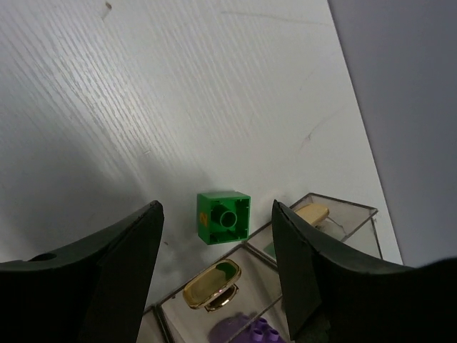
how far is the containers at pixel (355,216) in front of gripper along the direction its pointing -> 0.8 inches
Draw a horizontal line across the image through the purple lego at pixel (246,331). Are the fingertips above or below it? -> Above
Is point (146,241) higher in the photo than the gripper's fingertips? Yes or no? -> No
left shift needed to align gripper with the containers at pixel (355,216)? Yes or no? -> No
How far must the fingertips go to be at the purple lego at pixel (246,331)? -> 4.8 inches
